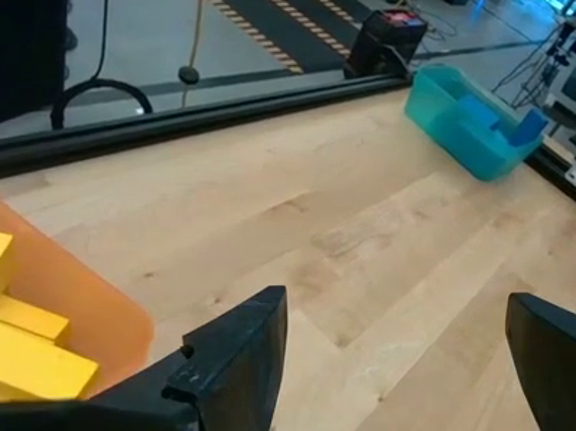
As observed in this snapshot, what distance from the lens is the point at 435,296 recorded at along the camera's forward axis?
17.06 inches

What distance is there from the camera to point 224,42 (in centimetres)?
263.9

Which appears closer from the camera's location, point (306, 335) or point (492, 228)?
point (306, 335)

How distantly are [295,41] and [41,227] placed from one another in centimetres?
283.0

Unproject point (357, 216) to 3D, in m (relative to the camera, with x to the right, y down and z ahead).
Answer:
(0.073, 0.002, 0.484)

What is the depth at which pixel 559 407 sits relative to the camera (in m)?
0.078

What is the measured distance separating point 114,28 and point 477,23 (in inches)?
159.70

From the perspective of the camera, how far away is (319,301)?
38.7 centimetres

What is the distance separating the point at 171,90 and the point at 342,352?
77.00 inches

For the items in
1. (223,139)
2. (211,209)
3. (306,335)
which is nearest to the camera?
(306,335)

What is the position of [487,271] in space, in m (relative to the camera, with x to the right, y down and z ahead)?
(0.219, 0.062, 0.487)

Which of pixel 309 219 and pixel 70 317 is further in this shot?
pixel 309 219

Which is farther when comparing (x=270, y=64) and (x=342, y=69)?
(x=342, y=69)

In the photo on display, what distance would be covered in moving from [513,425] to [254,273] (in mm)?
246

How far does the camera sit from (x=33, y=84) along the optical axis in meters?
1.549

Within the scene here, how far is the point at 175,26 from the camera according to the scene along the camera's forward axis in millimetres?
2576

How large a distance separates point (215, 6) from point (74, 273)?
297.6cm

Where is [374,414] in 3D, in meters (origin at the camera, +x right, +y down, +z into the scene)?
(0.062, 0.143, 0.325)

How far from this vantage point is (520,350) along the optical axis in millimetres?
92

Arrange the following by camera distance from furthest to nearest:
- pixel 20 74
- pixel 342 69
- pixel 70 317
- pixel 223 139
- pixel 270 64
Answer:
pixel 342 69 > pixel 270 64 > pixel 20 74 > pixel 223 139 > pixel 70 317

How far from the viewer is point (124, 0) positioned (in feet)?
8.524

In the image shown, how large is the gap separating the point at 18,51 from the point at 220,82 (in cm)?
98.6

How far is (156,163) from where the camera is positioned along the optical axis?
0.448 m
